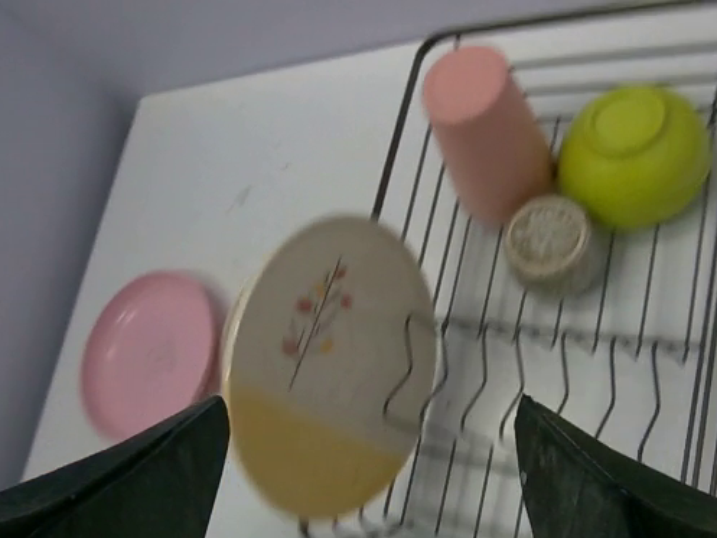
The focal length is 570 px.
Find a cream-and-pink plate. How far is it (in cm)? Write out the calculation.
Pixel: (328, 354)
Opposite edges: (328, 218), (328, 517)
Size in pixels = 517 - 218 = 299 px
Physical size ~ 18.5 cm
Depth = focal length * physical size / size in pixels = 570 * 18.5 / 299 = 35.3 cm
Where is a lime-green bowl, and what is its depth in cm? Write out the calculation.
Pixel: (635, 152)
Opposite edges: (581, 111), (690, 199)
Size in pixels = sqrt((690 - 581)**2 + (199 - 111)**2) = 140 px
Physical size ~ 10.2 cm
Depth = focal length * physical size / size in pixels = 570 * 10.2 / 140 = 41.5 cm
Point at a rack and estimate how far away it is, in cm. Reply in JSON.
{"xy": [648, 361], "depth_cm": 41.9}
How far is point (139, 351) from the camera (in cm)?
65.5
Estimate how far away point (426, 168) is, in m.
0.560
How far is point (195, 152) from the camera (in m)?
0.720
